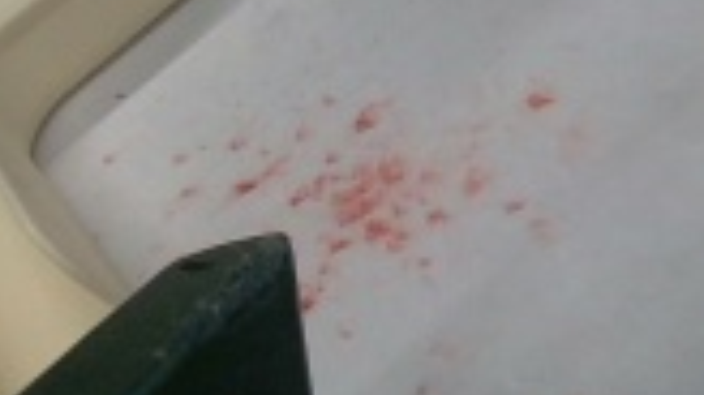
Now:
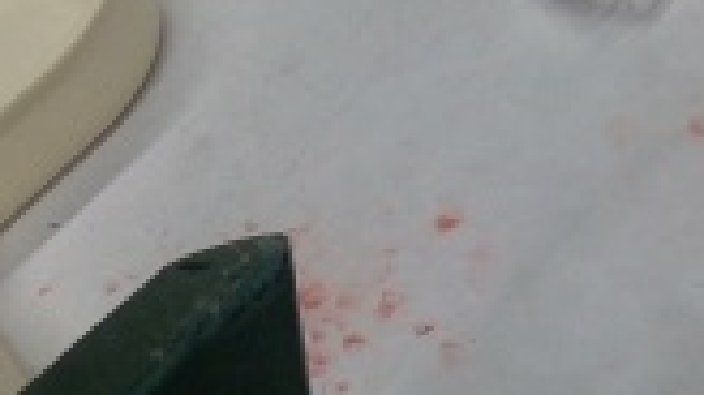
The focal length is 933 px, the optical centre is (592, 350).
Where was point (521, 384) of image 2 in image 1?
[617, 264]
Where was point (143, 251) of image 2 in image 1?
[215, 122]
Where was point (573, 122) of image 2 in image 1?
[675, 3]
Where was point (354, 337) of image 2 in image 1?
[437, 213]
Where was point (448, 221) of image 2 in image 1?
[540, 100]
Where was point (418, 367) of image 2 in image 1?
[506, 243]
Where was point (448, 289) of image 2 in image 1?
[539, 167]
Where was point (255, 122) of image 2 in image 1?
out of view
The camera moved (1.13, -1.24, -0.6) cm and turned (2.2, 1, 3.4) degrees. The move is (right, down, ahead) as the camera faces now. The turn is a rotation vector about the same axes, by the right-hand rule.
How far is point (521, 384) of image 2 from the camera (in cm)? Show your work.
In image 1: (617, 264)
Lens distortion: small
Without the rotation = (617, 264) rotated by (-2.2, -1, -3.4) degrees = (597, 299)
Parallax in y = 299 - 384 = -85 px
Pixels from centre = 299 - 350 = -51 px
Depth = (focal length · move down - pixels from centre · move ahead) / parallax = (933 · (-1.24) - (-51) · (-0.6)) / (-85) = (-1156.92 - 30.6) / (-85) = -1187.52 / (-85) = 14.0 cm
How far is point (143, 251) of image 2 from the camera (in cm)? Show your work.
In image 1: (215, 122)
Lens distortion: small
Without the rotation = (215, 122) rotated by (-2.2, -1, -3.4) degrees = (187, 181)
Parallax in y = 181 - 251 = -70 px
Pixels from centre = 181 - 350 = -169 px
Depth = (focal length · move down - pixels from centre · move ahead) / parallax = (933 · (-1.24) - (-169) · (-0.6)) / (-70) = (-1156.92 - 101.4) / (-70) = -1258.32 / (-70) = 18.0 cm
